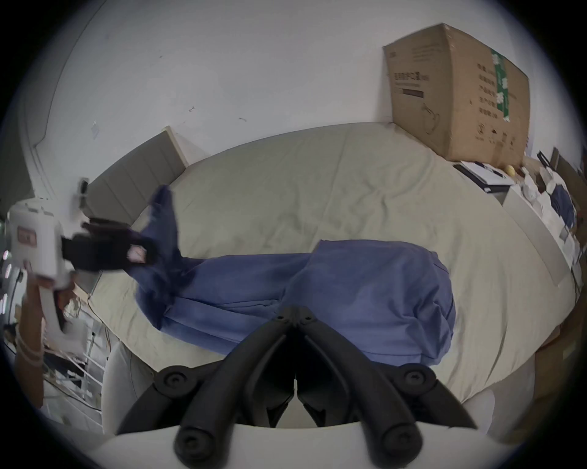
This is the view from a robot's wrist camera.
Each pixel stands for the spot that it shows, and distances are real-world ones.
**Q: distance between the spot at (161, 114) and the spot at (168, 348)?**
1.494 metres.

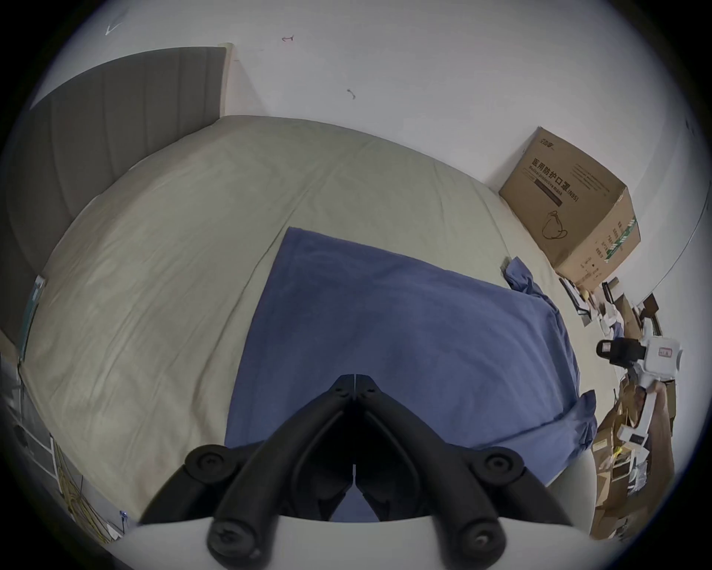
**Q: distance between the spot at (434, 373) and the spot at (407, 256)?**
0.172 metres.

